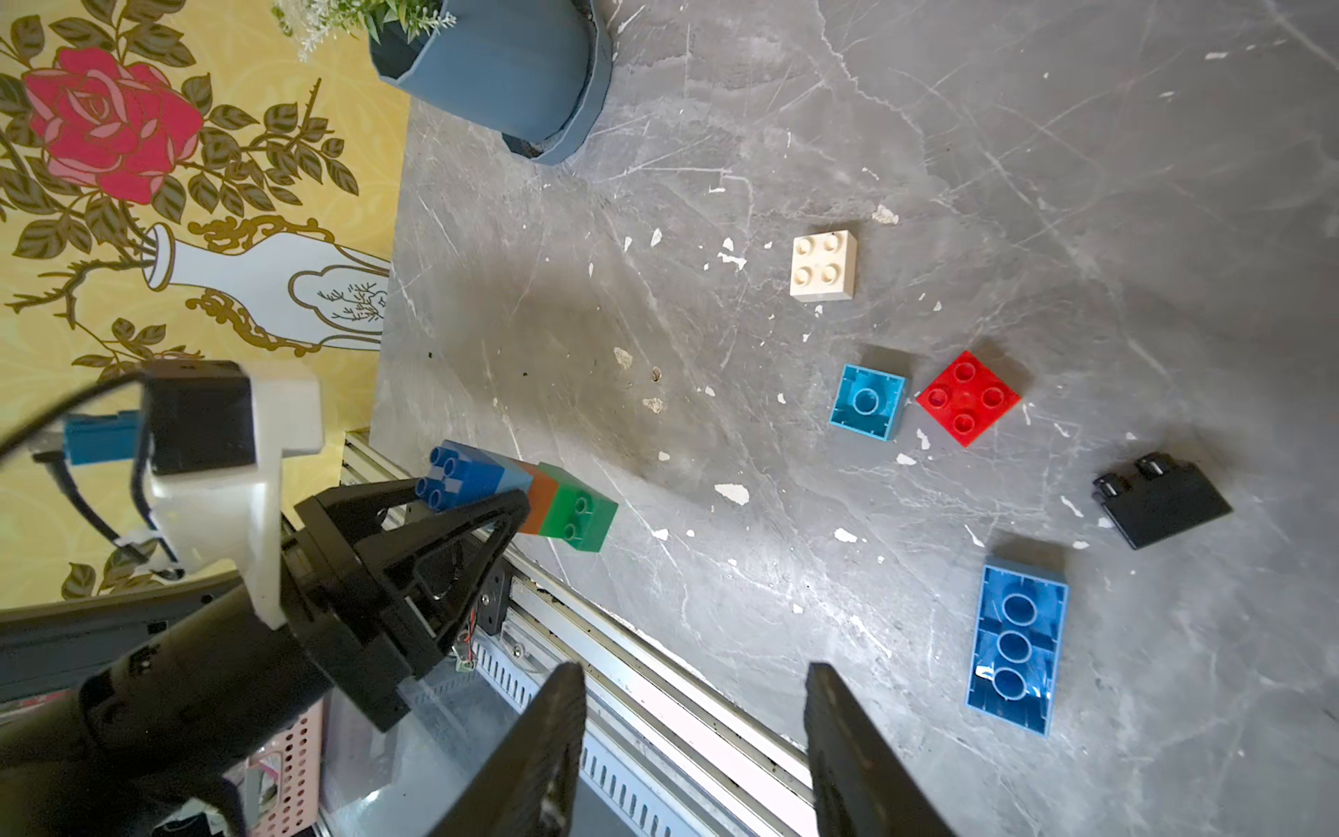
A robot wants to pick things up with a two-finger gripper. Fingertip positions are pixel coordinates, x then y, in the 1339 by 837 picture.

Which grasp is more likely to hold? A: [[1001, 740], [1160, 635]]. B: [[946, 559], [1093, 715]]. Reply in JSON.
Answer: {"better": "B", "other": "slips"}

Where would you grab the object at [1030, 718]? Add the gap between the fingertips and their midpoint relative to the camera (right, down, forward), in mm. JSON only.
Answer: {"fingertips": [[952, 614], [1087, 656]], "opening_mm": 53, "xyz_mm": [158, 95, 225]}

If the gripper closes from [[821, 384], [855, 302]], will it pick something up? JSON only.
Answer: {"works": false, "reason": "misses"}

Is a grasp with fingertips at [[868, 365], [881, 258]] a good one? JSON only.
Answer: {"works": false, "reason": "finger_hits_object"}

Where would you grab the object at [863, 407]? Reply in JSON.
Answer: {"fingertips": [[865, 456], [884, 350]]}

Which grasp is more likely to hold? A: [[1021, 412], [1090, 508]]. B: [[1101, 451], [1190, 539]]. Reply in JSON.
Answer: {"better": "B", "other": "finger_hits_object"}

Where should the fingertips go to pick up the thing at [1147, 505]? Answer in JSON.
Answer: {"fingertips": [[1104, 443], [1186, 549]]}

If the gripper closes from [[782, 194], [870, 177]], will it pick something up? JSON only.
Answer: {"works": false, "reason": "misses"}

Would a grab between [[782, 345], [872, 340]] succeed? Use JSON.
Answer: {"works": false, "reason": "misses"}

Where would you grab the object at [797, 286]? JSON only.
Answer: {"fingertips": [[785, 278], [875, 264]]}

